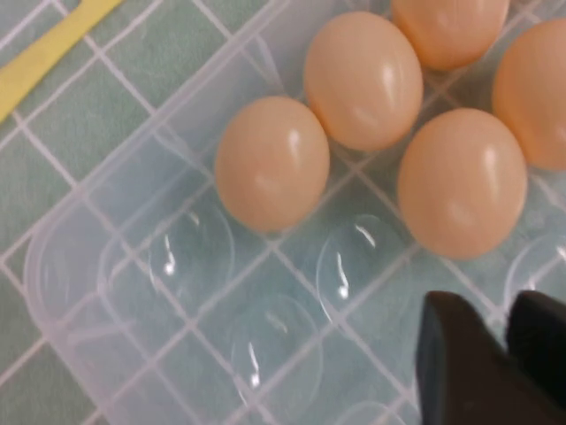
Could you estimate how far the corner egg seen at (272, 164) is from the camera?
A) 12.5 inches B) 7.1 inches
B)
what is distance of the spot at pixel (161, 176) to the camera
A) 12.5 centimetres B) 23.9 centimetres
B)
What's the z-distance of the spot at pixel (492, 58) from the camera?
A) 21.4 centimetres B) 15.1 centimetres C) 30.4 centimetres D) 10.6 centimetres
A)
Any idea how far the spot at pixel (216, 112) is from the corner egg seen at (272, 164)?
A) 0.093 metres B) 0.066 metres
B)
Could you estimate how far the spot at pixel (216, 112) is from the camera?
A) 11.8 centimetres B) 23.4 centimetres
B)
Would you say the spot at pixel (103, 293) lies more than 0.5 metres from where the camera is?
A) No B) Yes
A)
